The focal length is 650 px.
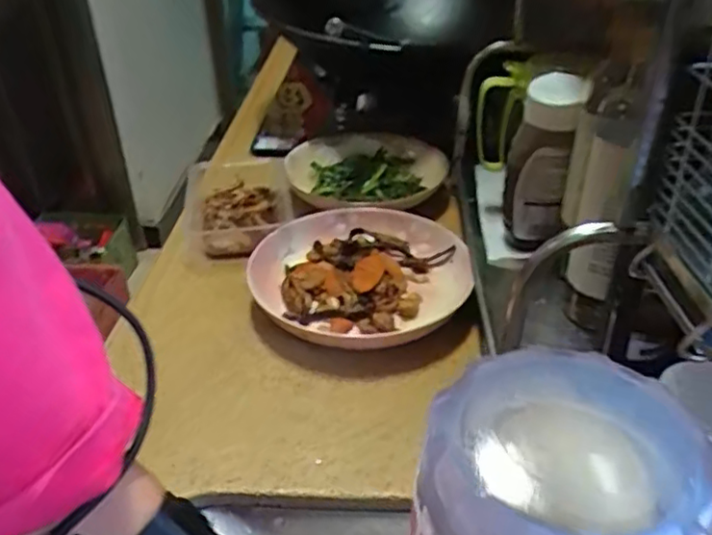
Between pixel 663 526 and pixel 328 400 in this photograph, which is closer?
pixel 663 526

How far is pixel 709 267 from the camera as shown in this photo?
11.70 inches

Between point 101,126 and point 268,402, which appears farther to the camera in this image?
point 101,126

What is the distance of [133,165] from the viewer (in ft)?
6.348

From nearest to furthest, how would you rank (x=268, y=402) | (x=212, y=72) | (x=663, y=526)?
(x=663, y=526) → (x=268, y=402) → (x=212, y=72)

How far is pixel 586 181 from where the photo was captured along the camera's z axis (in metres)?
0.514

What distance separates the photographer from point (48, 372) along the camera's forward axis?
26.6cm

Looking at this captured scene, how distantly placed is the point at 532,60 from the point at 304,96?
1.838 metres

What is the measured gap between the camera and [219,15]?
2354 mm

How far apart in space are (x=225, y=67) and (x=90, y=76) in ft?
2.573

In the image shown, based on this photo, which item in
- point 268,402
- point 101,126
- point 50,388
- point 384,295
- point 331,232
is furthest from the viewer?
point 101,126

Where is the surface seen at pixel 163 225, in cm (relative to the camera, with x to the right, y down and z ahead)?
(-56.1, -12.2, 188.7)

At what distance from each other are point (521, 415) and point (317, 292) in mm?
470

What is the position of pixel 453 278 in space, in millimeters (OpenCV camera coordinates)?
(94, 11, 623)

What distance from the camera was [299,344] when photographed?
569 millimetres

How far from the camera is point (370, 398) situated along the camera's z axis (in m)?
0.522

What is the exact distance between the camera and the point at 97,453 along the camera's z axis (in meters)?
0.274

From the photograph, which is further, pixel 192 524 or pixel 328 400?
pixel 328 400

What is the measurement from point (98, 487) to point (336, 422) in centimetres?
25.4

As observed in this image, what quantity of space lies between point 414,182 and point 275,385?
1.115 ft

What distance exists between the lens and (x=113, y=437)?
11.18 inches

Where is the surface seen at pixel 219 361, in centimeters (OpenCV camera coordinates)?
(-11.7, 8.1, 55.8)

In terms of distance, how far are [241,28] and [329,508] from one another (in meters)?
2.321
